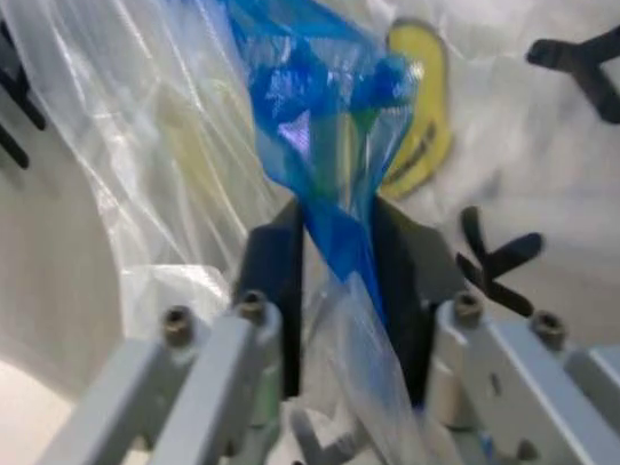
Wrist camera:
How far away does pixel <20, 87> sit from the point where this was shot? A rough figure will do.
roughly 6 inches

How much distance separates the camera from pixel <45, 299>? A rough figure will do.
roughly 6 inches

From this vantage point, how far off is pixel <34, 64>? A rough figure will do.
roughly 6 inches

